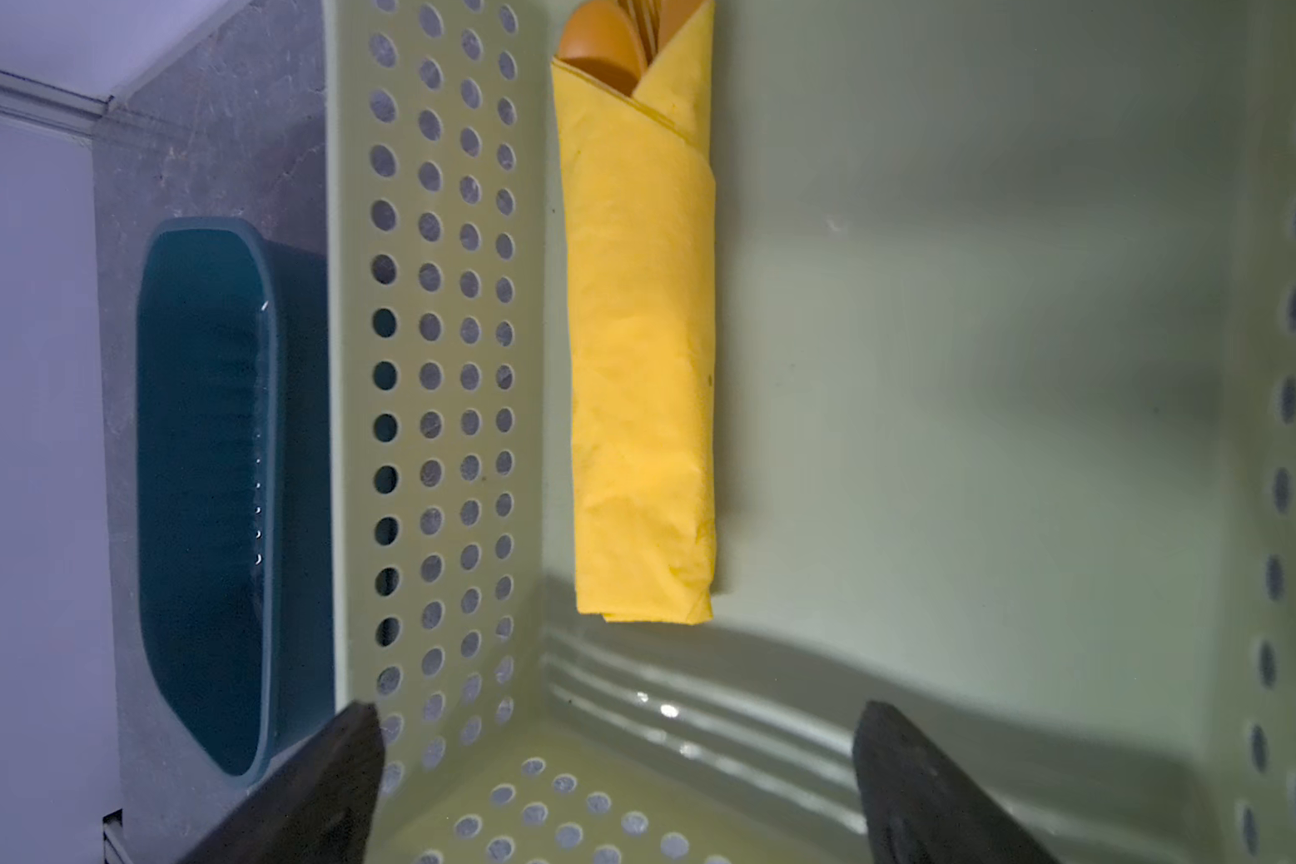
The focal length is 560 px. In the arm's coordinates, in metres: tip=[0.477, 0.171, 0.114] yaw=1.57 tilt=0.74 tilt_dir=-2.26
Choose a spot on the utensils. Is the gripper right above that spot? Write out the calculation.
Utensils: at (625, 20)
Spot straight below the gripper: (783, 585)
Error right in the image: about -0.041 m
Error up in the image: about 0.159 m
Image right, in the arm's axes = (cos(yaw), sin(yaw)) = (cos(1.57), sin(1.57)) = (0.001, 1.000)
Image up, in the arm's axes = (-sin(yaw), cos(yaw)) = (-1.000, 0.001)
Move = error right * image right + error up * image up = -0.041 * (0.001, 1.000) + 0.159 * (-1.000, 0.001) = (-0.159, -0.041) m
Target = tip + move = (0.477, 0.171) + (-0.159, -0.041) = (0.318, 0.130) m
Distance to move = sqrt((-0.159)^2 + (-0.041)^2) = 0.164 m
Lined up (within 0.02 m)? 0.164 >= 0.02, so no
